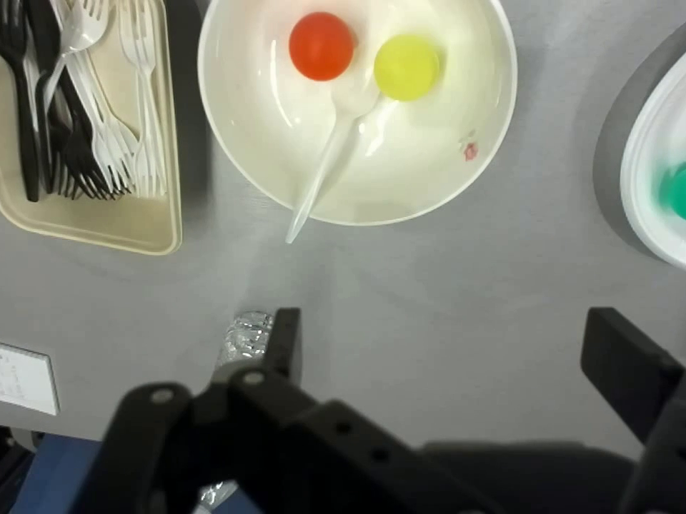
- Depth to the spot at (452, 410), please.
- Around 57.9 centimeters
- Estimate the real-world distance between the spot at (469, 26) and the spot at (304, 376).
- Around 39.4 centimeters
- Which is further into the scene, the spot at (660, 253) or the spot at (155, 449)?
- The spot at (660, 253)
- What's the distance to the spot at (439, 370) from the camera position?
- Around 54.1 centimeters
- How far into the scene is the spot at (304, 376), counting from the camera?
- Around 57.7 centimeters
- Which has the larger depth value, the spot at (544, 291) or the spot at (469, 26)?
- The spot at (544, 291)
